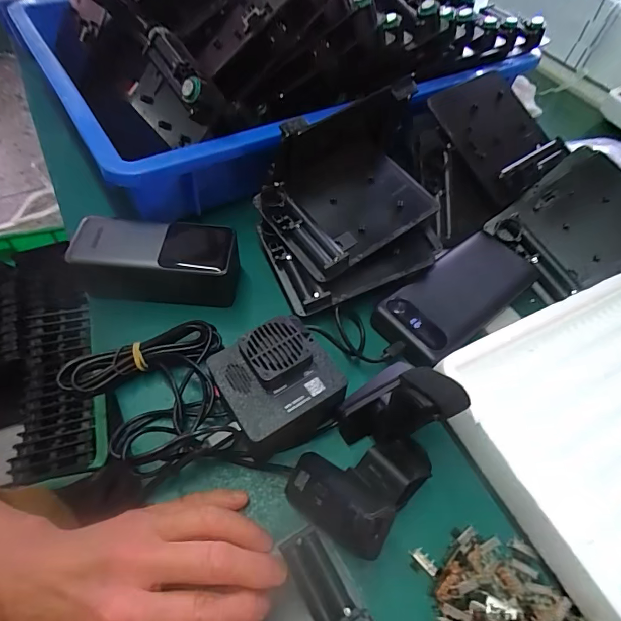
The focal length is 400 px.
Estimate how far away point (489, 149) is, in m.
0.404
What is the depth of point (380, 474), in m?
0.220
